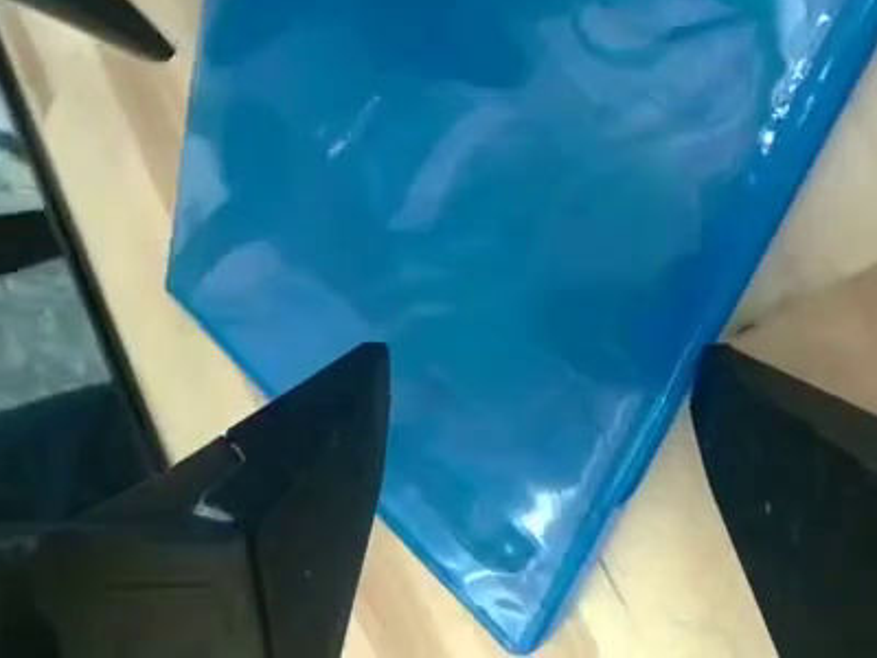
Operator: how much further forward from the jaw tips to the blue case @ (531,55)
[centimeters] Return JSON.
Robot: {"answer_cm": 2.9}
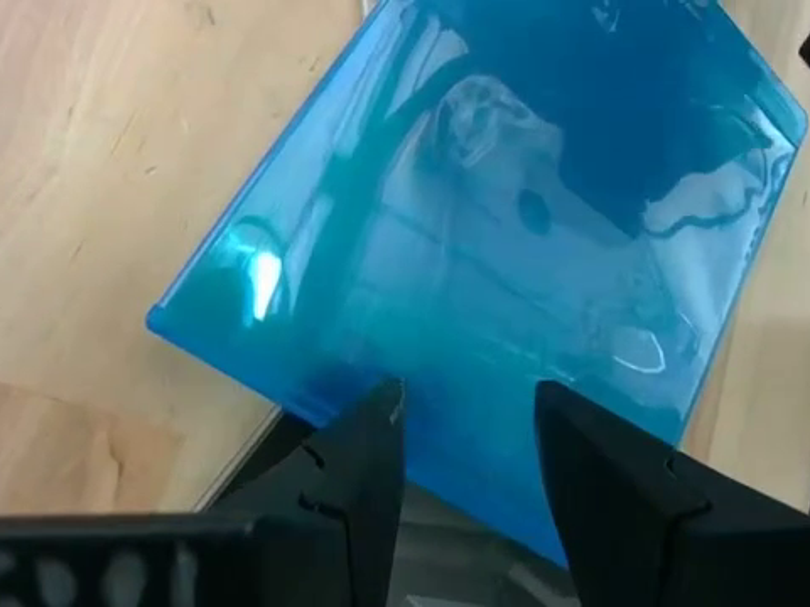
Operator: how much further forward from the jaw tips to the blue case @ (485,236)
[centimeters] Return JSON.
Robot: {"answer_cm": 4.2}
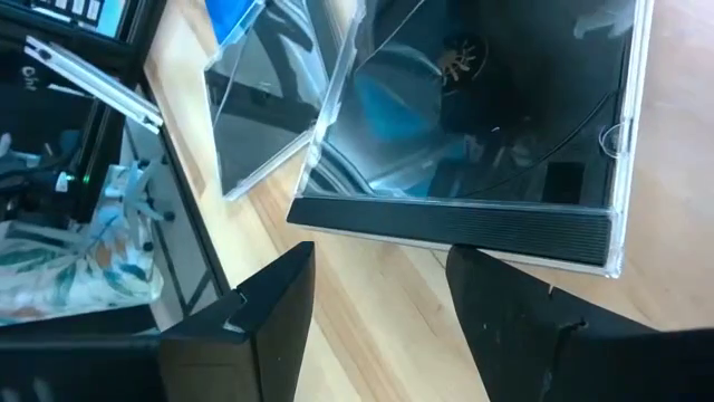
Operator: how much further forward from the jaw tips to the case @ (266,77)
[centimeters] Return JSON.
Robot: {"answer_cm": 19.0}
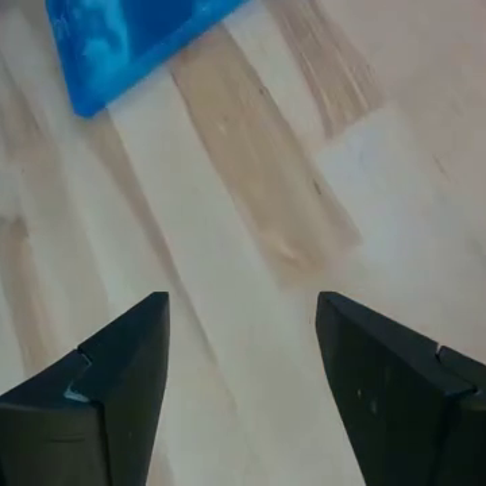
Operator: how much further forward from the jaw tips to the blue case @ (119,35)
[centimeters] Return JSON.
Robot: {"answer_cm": 21.0}
